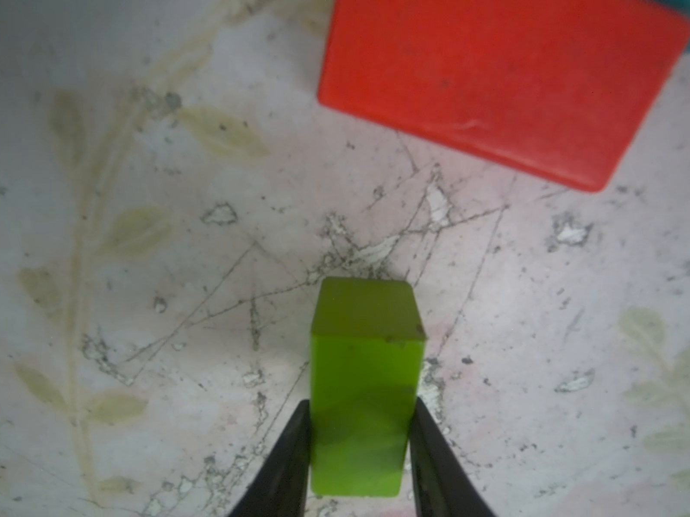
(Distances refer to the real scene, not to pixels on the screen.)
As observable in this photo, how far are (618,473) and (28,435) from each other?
0.878 feet

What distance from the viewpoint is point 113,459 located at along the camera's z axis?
140mm

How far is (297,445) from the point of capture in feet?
0.253

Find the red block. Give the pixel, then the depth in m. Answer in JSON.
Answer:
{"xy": [499, 89], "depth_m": 0.049}

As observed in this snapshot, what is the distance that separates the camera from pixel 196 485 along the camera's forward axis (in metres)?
0.145

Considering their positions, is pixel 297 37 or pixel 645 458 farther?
pixel 645 458

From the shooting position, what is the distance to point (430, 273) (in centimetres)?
9.7

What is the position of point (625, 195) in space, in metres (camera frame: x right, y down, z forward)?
(0.085, -0.018, 0.083)

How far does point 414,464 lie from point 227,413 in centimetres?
8.1

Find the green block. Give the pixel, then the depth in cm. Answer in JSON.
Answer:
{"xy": [364, 349], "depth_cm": 7.5}

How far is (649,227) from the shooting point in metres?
0.086

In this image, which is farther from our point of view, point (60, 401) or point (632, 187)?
point (60, 401)

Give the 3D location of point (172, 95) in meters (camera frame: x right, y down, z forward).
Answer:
(-0.046, -0.041, 0.080)

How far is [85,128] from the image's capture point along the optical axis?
84 mm

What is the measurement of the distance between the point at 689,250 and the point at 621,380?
53mm

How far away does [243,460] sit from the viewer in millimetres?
137

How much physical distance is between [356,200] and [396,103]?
0.039m

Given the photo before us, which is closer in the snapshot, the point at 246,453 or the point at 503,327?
the point at 503,327

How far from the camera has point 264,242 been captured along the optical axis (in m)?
0.095
